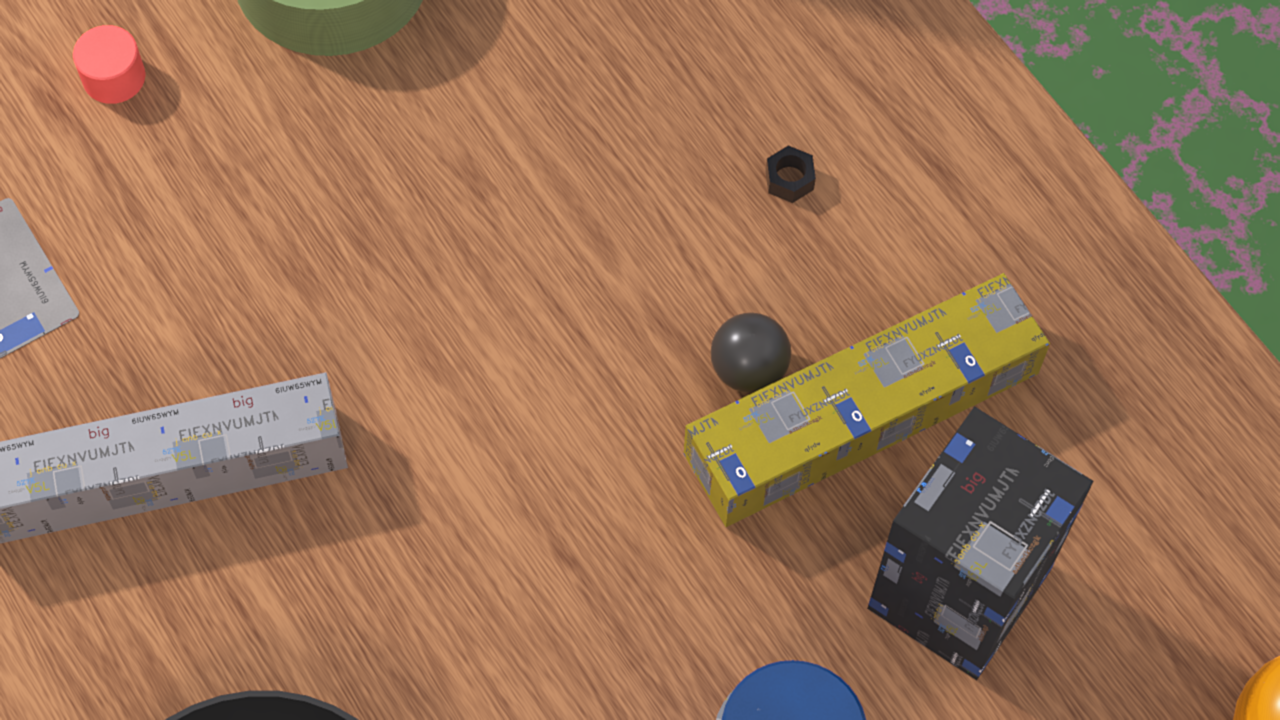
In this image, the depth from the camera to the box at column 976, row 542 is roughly one hundred twelve centimetres.
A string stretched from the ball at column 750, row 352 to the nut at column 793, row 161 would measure fourteen centimetres.
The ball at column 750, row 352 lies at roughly one hundred twenty-six centimetres from the camera.
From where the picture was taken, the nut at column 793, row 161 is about one hundred thirty-five centimetres away.
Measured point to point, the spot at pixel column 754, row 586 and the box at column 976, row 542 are sixteen centimetres apart.
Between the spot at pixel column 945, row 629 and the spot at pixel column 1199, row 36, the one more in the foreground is the spot at pixel column 945, row 629.
